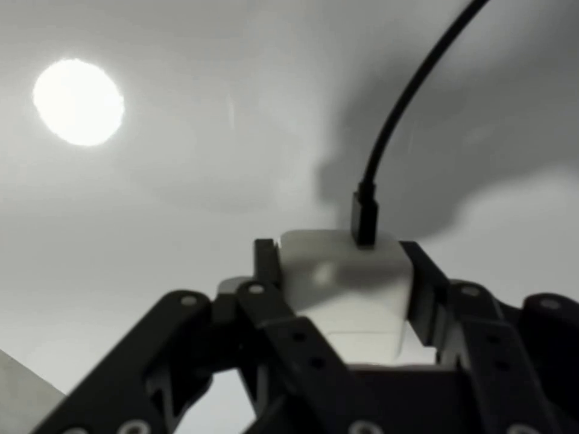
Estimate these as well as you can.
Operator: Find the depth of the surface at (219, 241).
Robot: 22.0 cm
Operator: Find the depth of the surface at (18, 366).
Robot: 27.2 cm
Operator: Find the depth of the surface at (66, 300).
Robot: 24.2 cm
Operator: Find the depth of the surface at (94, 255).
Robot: 22.7 cm
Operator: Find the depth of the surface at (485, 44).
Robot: 17.4 cm
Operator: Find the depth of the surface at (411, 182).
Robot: 20.2 cm
